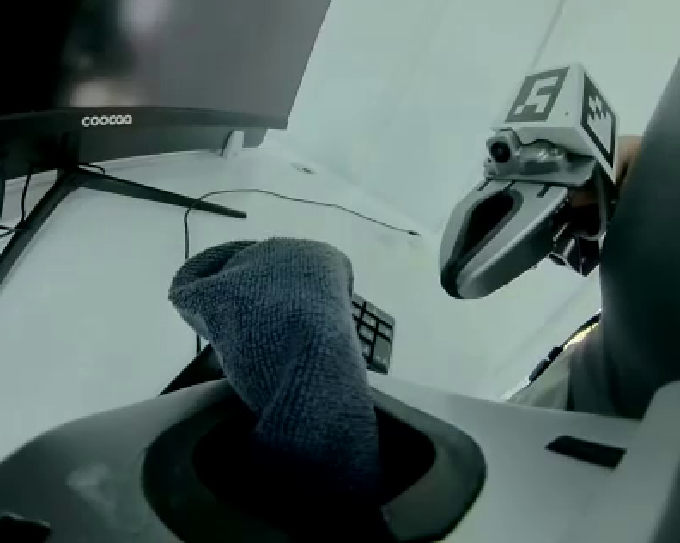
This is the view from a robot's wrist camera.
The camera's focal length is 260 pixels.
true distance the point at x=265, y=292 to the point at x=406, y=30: 79 cm
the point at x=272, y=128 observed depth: 36 cm
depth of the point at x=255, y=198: 38 cm
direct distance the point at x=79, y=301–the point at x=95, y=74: 17 cm
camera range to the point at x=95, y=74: 10 cm
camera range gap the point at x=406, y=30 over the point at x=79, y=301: 37 cm
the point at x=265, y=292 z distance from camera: 8 cm
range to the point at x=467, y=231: 20 cm
